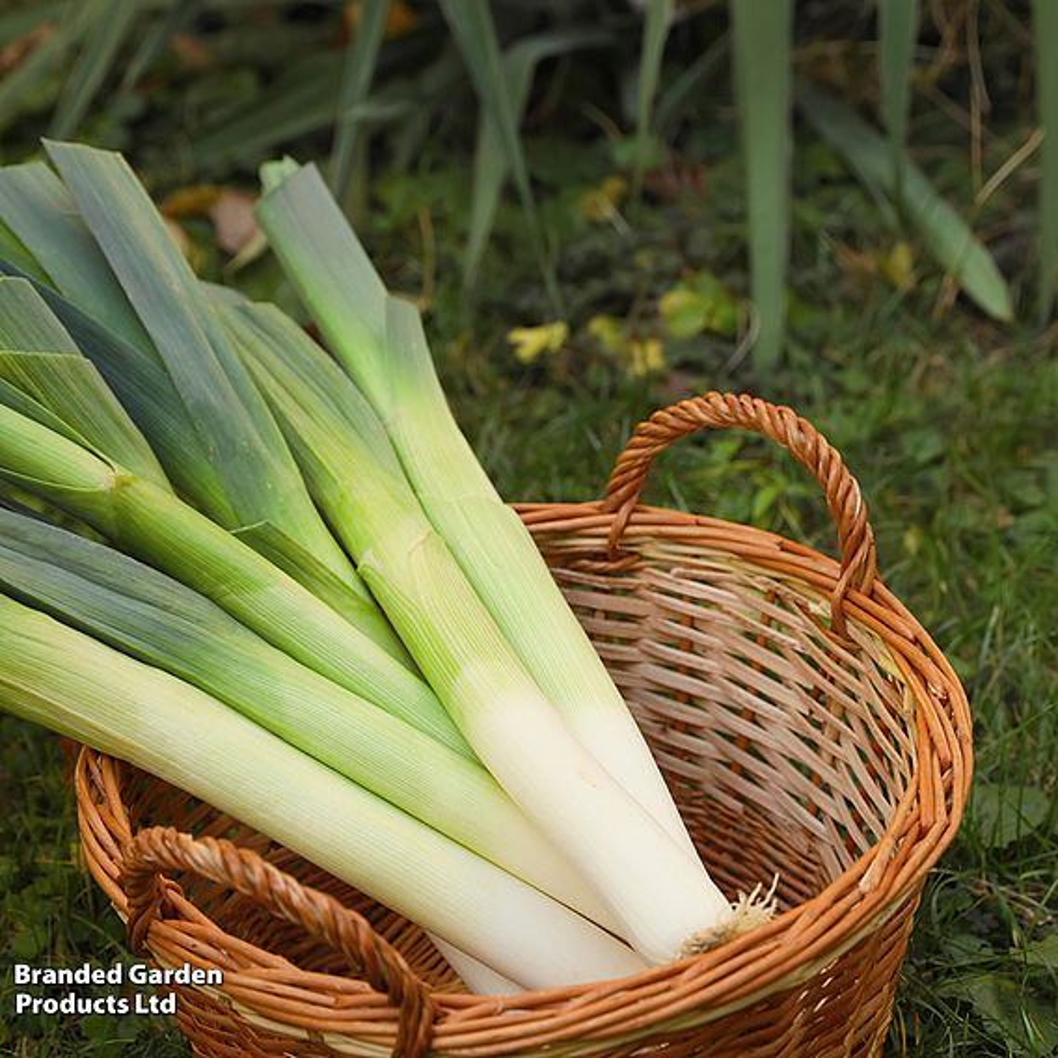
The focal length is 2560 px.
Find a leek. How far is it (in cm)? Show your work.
Pixel: (455, 477)
Endpoints: (271, 170), (695, 857)
Size in pixels = √((695 - 271)² + (857 - 170)²) = 807 px
Physical size ≈ 35.8 cm
Distance from the camera = focal length × physical size / size in pixels = 2560 × 35.8 / 807 = 113.6 cm
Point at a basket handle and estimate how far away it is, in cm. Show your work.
Pixel: (775, 431)
Endpoints: (636, 427), (870, 528)
Size in pixels = √((870 - 636)² + (528 - 427)²) = 255 px
Physical size ≈ 10.6 cm
Distance from the camera = focal length × physical size / size in pixels = 2560 × 10.6 / 255 = 106.4 cm
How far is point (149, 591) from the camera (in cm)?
103.8
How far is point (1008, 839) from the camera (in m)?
1.157
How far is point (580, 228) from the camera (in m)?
1.648
